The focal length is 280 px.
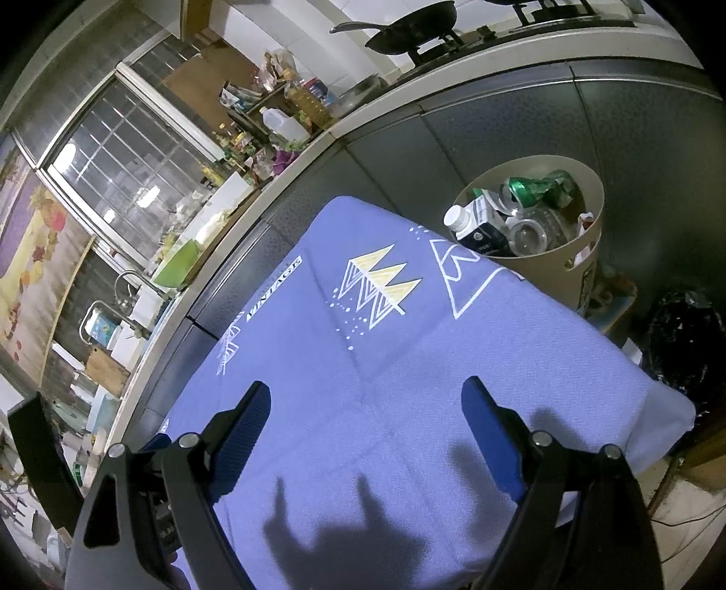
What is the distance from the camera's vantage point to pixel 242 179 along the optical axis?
3.622 feet

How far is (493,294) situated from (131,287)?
1.506m

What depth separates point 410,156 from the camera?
68.4 cm

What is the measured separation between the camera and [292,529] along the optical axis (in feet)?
0.642

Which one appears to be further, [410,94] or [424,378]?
[410,94]

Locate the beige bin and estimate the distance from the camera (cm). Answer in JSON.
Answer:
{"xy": [586, 254], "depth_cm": 22.3}

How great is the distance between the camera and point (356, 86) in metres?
0.709

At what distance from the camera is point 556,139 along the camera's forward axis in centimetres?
34.2

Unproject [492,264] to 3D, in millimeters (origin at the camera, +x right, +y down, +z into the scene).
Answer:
(106, -39, 214)

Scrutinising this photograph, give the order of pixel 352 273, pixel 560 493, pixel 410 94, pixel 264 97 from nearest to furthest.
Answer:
pixel 560 493
pixel 352 273
pixel 410 94
pixel 264 97

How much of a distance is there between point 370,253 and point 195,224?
1104 mm

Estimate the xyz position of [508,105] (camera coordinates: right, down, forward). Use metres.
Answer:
(0.261, -0.373, 0.356)

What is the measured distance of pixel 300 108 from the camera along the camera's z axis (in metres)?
0.950

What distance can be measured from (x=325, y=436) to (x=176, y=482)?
0.202 metres

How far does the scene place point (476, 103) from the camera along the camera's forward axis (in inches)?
15.71

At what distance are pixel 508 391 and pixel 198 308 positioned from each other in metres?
0.826

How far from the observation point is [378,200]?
952 mm

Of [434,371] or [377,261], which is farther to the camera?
[377,261]
